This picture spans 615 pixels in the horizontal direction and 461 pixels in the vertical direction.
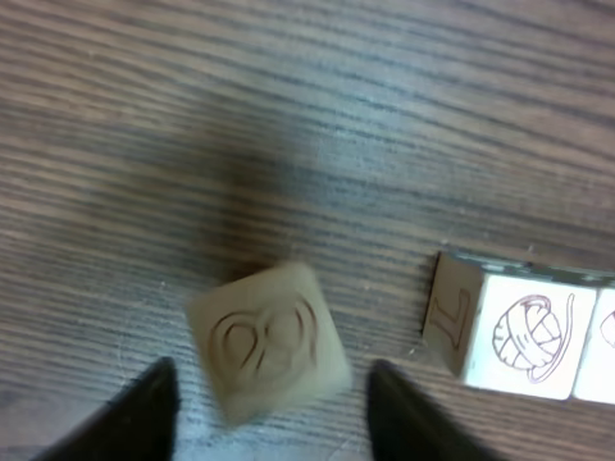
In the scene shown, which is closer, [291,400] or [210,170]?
[291,400]

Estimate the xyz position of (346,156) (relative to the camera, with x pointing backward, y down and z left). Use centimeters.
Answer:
(-12.9, -2.3, -1.2)

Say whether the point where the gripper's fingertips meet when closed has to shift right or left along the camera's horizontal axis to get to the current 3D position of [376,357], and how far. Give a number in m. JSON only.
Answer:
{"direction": "right", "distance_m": 0.031}

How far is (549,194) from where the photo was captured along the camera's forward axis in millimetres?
137

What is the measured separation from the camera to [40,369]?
5.02 inches

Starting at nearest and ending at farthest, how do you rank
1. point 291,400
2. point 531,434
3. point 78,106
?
point 291,400 → point 78,106 → point 531,434

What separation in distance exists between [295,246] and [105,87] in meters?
0.074

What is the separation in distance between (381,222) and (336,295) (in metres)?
0.027

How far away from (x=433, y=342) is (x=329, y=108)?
0.254 ft

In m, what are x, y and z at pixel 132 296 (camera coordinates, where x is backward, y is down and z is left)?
(-0.127, 0.021, 0.056)

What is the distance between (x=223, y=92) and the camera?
0.400 feet

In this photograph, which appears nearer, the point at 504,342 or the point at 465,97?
the point at 504,342

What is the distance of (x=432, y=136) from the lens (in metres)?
0.131

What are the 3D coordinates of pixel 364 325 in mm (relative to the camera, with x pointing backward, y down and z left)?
(-137, 31, -18)

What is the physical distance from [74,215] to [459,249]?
121 mm

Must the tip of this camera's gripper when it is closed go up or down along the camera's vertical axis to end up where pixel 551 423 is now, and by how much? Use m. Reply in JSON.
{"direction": "down", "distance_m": 0.031}

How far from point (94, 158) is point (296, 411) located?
0.104 m

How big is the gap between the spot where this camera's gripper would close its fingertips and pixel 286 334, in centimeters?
1.1

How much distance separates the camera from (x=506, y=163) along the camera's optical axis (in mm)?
134

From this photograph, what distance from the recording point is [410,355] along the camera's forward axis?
0.140 metres

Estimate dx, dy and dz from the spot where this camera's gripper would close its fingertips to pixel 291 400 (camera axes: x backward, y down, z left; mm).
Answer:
(-1, 5, -5)

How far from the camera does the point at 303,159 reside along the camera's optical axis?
127 mm

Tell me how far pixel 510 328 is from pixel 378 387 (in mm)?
44

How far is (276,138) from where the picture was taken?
0.412 ft

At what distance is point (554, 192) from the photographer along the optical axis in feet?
0.450

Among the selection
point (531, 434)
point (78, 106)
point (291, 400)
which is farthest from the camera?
point (531, 434)
